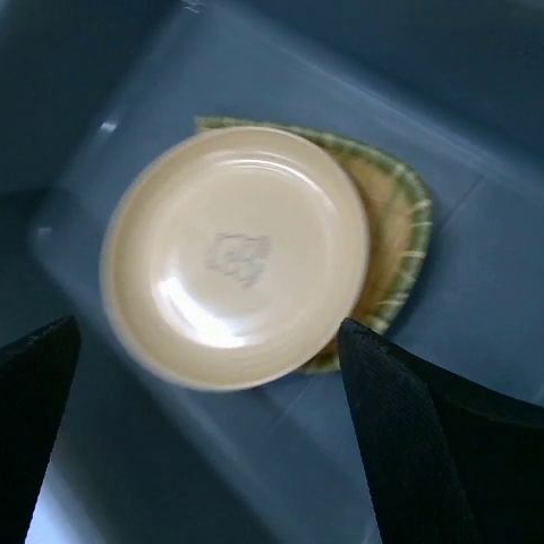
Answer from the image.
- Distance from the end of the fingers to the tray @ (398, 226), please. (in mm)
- 186mm
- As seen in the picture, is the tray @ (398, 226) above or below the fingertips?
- above
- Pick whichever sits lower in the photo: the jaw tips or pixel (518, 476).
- pixel (518, 476)
